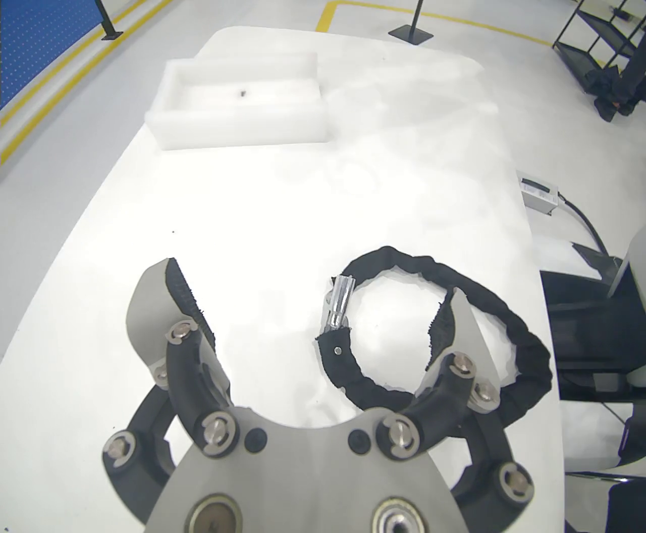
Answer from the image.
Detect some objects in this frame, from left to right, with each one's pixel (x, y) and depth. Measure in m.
- black post stand: [111, 34], 1.796 m
- white plastic tray: [276, 99], 0.386 m
- black post stand: [410, 34], 1.789 m
- black chain bike lock: [533, 380], 0.216 m
- white power adapter box: [541, 196], 1.071 m

